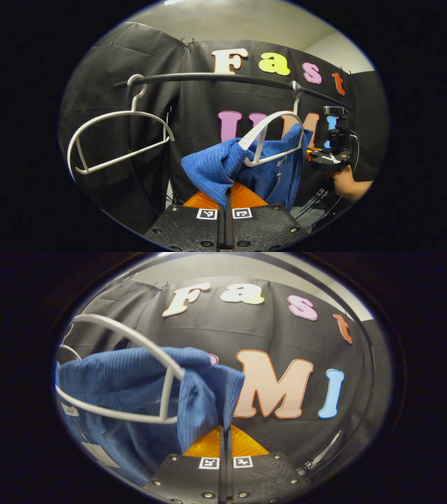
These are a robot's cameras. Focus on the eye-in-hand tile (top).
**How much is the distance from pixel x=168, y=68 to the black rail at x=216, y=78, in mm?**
674 millimeters.

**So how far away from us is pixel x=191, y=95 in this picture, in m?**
0.708 meters.

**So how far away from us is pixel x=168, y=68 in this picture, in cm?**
61.2 centimeters.

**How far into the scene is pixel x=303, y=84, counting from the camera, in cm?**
58.8 centimeters.

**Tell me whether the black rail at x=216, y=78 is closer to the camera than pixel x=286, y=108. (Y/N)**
Y.

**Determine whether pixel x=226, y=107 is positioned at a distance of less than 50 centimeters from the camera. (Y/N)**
N.

